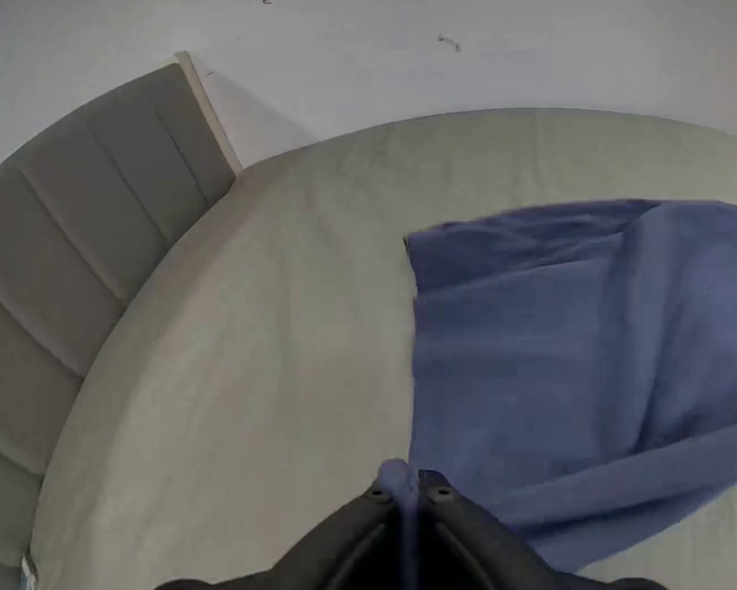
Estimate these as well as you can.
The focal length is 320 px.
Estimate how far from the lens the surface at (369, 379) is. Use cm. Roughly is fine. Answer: 22 centimetres.
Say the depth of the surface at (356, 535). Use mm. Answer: 65 millimetres.
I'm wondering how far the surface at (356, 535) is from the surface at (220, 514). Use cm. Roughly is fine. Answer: 18 centimetres.
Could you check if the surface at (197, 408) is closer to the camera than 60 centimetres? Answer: Yes.
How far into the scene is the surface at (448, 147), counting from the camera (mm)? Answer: 495 millimetres.
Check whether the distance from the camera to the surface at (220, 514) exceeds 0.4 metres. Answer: No.
